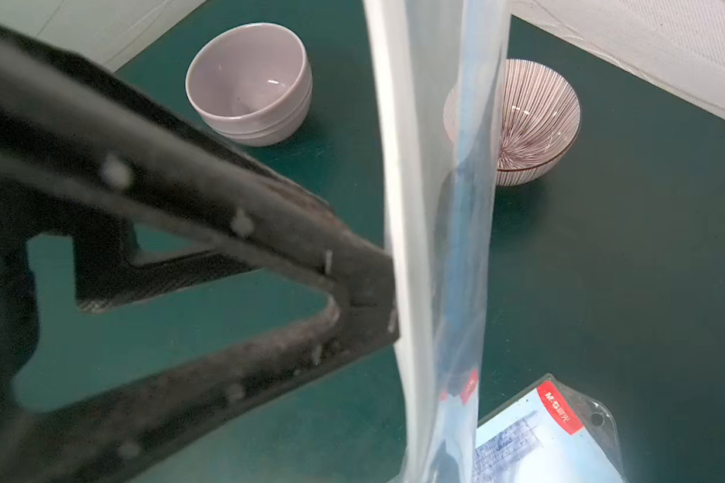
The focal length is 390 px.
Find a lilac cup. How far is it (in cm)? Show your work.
Pixel: (254, 83)
Edge pixels: (231, 28), (270, 145)
Size in the image = sqrt((270 - 231)^2 + (145 - 28)^2) = 123 px
True size ≈ 12.8 cm
Distance from the camera = focal length * true size / size in the image = 390 * 12.8 / 123 = 40.6 cm
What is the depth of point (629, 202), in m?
0.357
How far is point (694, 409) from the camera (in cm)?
28.8
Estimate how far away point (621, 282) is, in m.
0.330
